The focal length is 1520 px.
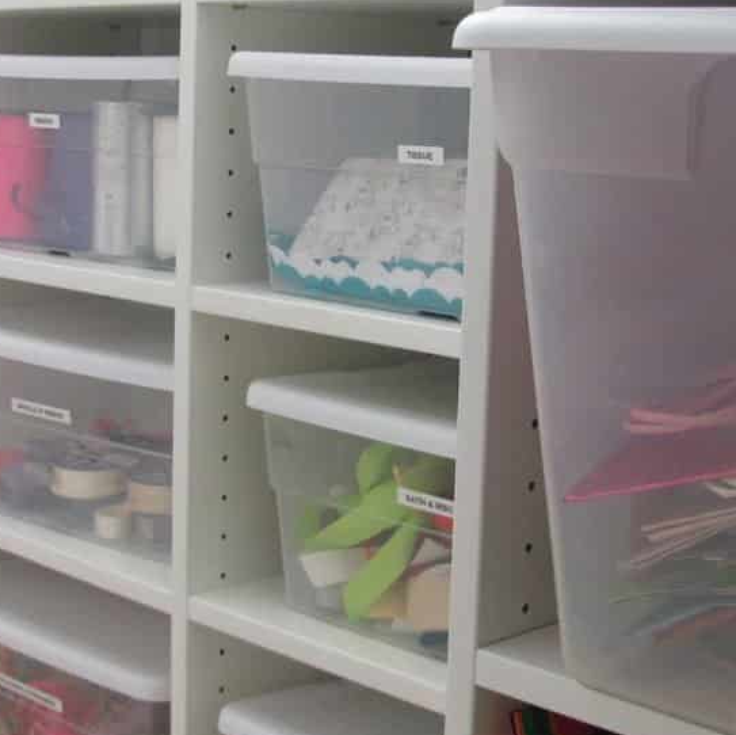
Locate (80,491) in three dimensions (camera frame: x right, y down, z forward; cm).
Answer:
(-30, 13, 161)

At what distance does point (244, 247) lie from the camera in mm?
1432

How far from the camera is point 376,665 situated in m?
1.28

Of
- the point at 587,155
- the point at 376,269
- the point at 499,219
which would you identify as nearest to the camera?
the point at 587,155

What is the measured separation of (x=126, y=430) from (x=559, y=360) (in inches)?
34.4

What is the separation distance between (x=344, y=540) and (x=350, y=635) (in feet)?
0.28

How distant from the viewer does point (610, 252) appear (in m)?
0.74

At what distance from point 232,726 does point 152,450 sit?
29 cm

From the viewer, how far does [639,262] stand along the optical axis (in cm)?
73

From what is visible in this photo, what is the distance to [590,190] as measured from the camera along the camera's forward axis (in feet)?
2.40

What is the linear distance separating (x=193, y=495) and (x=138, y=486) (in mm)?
151

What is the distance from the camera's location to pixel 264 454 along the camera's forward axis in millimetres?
1499

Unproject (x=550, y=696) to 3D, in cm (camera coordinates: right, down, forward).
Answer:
(10, 19, 87)

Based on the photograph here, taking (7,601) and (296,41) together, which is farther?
(7,601)

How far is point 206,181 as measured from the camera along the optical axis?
1391 mm

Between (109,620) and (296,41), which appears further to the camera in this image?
(109,620)

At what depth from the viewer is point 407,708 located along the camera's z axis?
1.47 meters

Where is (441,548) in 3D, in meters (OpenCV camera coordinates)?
(0.06, 0.15, 1.27)

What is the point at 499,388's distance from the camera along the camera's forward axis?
0.91m

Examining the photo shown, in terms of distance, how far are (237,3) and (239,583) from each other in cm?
55

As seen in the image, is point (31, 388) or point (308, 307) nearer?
point (308, 307)

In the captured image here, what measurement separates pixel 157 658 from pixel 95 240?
0.43m

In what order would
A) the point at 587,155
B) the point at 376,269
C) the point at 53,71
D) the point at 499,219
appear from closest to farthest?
the point at 587,155, the point at 499,219, the point at 376,269, the point at 53,71
